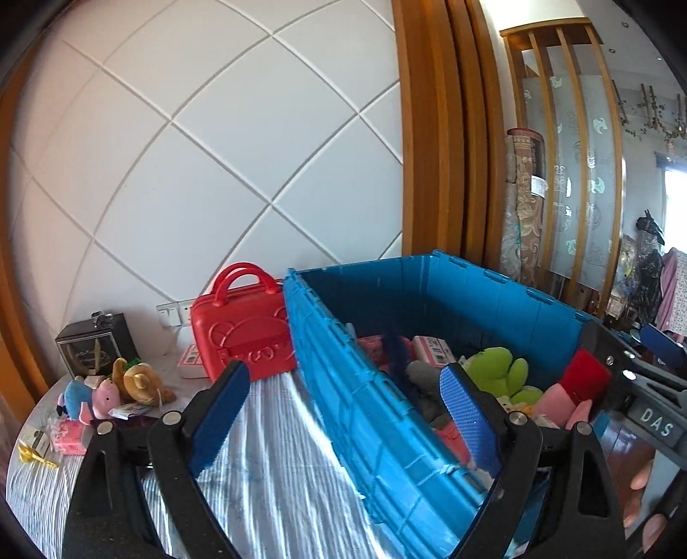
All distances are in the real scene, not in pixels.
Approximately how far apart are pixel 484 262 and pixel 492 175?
361 millimetres

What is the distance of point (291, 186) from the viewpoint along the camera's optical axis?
2.394 ft

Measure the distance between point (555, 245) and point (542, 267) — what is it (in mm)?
155

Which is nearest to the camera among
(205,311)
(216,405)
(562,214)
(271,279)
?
(216,405)

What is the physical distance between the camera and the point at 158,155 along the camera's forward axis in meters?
0.536

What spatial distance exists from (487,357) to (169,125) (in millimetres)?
946

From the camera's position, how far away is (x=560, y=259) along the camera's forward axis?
3.468 ft

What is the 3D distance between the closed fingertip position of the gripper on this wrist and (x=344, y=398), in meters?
0.161

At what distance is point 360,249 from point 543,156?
1051 millimetres

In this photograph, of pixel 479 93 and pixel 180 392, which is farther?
pixel 479 93

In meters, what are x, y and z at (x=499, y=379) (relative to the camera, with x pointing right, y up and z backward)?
(0.274, -0.153, -0.384)

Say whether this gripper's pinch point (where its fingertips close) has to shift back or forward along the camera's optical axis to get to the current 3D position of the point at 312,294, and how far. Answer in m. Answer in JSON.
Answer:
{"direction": "forward", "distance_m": 0.279}

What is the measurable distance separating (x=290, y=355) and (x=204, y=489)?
39.3 cm

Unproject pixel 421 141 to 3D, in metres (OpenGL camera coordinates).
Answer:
(0.251, 0.473, -0.712)

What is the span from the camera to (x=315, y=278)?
57.5cm

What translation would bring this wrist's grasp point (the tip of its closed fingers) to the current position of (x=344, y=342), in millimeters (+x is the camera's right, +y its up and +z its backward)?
(3, -21, -155)

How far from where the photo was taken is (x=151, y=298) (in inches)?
25.96

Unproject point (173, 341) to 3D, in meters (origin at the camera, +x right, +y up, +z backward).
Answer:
(-0.551, -0.164, -0.728)

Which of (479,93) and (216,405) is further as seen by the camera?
(479,93)

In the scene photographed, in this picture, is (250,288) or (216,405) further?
(250,288)

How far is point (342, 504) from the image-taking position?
0.338m

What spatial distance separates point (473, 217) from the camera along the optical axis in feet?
2.802

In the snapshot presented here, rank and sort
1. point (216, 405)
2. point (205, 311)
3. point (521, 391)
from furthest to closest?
1. point (205, 311)
2. point (521, 391)
3. point (216, 405)

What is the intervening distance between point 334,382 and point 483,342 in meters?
0.394

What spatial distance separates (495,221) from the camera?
0.907 metres

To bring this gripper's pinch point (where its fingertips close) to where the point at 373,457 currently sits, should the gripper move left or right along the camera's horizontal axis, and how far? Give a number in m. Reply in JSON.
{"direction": "right", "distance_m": 0.029}

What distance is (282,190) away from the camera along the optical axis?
0.724 meters
